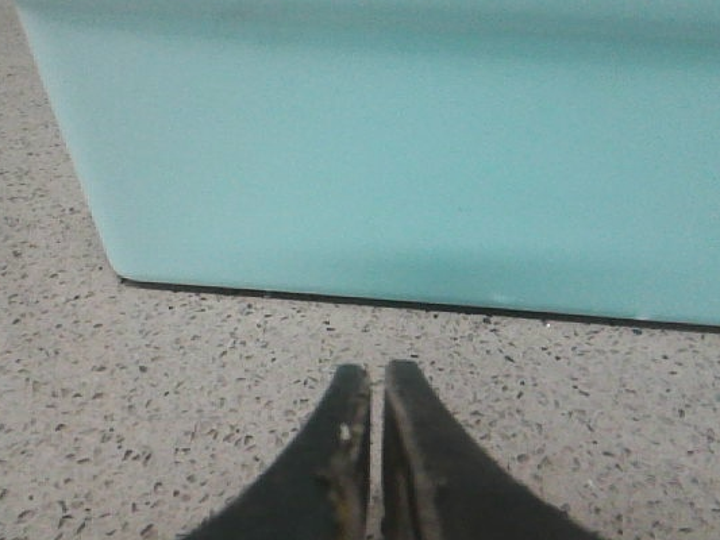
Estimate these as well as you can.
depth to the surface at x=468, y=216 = 181 mm
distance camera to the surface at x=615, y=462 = 165 mm
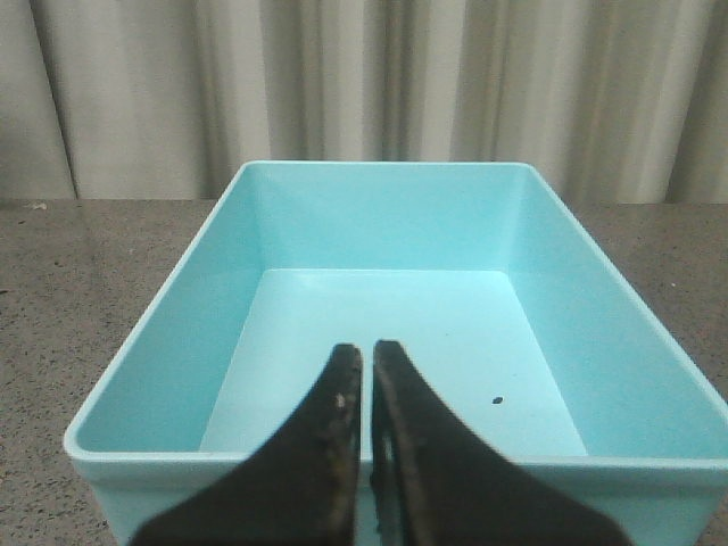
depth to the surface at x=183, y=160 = 634 mm
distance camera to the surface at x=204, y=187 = 659 mm
